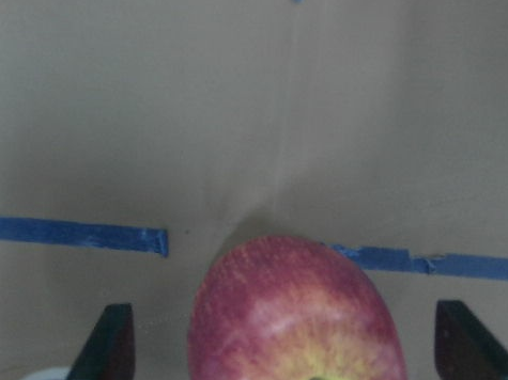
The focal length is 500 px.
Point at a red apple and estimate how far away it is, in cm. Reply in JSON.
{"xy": [290, 317], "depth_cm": 15.0}
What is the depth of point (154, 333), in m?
0.20
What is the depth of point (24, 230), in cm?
19.1
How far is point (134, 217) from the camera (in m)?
0.19
